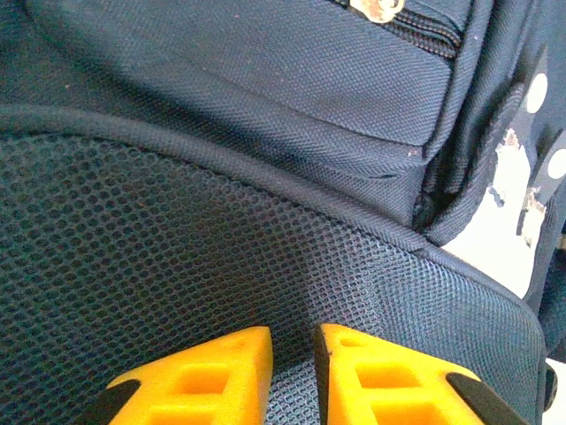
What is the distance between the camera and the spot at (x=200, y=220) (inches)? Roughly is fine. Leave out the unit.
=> 3
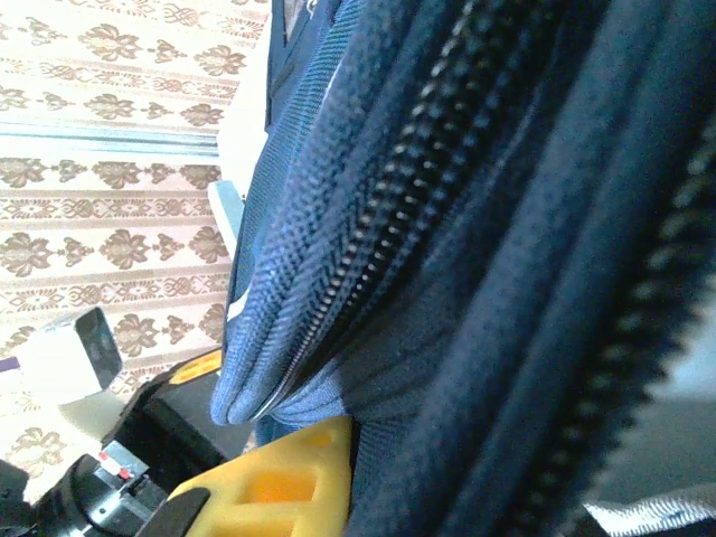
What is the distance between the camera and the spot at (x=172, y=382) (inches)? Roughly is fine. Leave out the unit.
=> 10
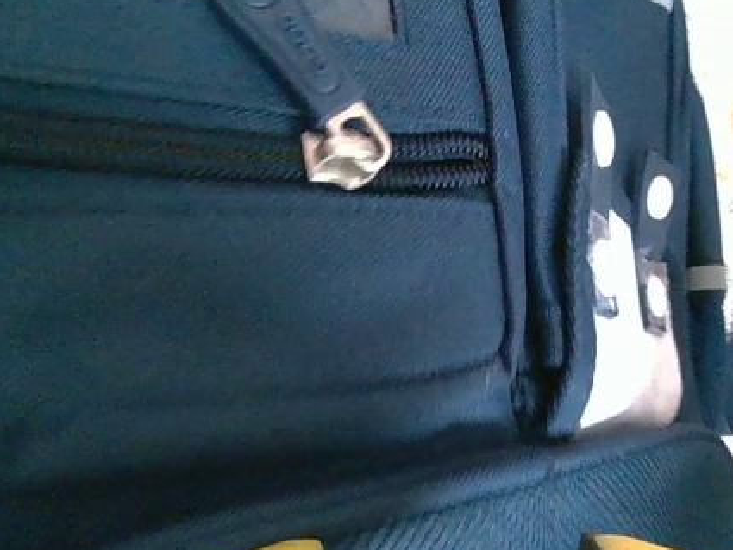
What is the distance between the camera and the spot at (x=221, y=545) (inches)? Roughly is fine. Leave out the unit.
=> 3
